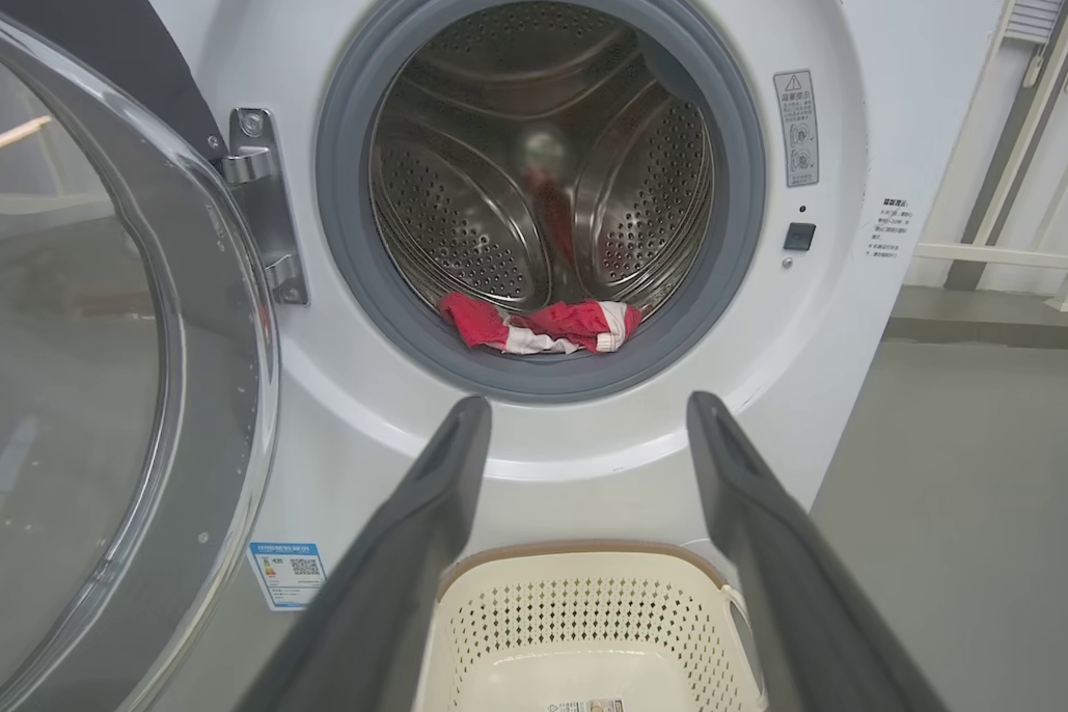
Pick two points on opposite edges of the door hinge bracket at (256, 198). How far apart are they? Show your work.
Physical span ≈ 13.7 cm
Edge pixels: (238, 108), (277, 301)
Apparent span = √((277 − 238)² + (301 − 108)²) = 197 px
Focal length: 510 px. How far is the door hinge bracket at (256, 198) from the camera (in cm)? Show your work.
Depth = focal length × physical span ÷ apparent span = 510 × 13.7 ÷ 197 = 35.5 cm
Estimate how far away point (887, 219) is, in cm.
39.4
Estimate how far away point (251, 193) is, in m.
0.347
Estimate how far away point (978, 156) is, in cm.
136.7
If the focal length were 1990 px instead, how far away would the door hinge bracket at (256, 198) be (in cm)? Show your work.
Depth = focal length × physical span ÷ apparent span = 1990 × 13.7 ÷ 197 = 138.4 cm
